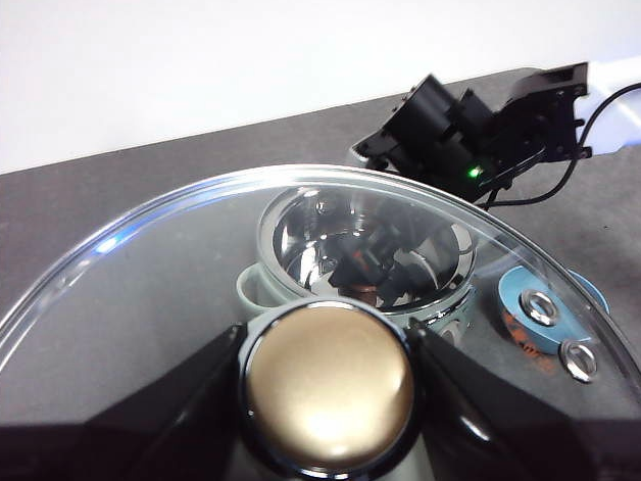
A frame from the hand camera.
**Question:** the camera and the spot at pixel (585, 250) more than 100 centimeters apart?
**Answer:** no

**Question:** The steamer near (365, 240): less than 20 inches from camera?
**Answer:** yes

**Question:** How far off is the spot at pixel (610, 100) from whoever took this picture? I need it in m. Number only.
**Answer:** 0.353

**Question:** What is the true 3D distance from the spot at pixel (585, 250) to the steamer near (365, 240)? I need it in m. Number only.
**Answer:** 0.565

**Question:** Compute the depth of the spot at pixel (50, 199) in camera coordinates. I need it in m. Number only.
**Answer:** 0.759

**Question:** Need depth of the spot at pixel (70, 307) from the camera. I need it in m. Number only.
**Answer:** 0.178

